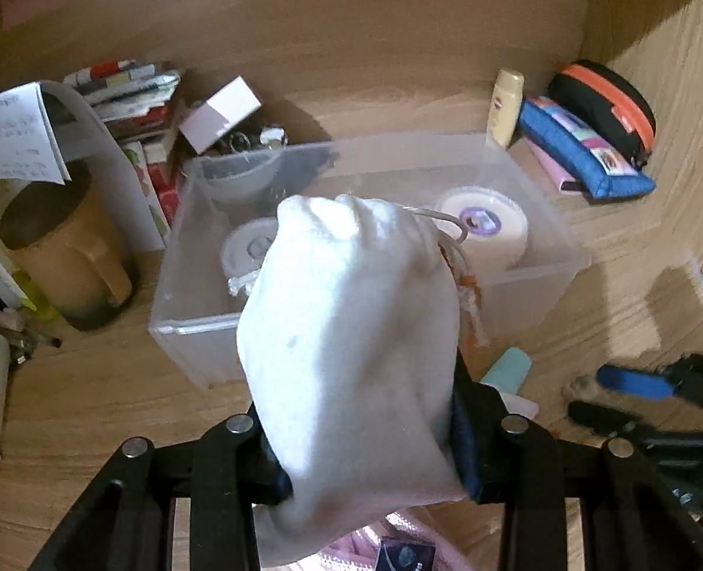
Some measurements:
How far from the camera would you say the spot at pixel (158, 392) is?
I'd estimate 221 mm.
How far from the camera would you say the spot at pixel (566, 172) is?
I'd estimate 339 mm.
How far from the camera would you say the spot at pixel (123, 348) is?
I'd estimate 243 mm.
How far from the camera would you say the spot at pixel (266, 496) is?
I'd estimate 67 mm.
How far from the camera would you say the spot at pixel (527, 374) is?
I'd estimate 223 mm.
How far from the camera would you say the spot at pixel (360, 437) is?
I'd estimate 65 mm.
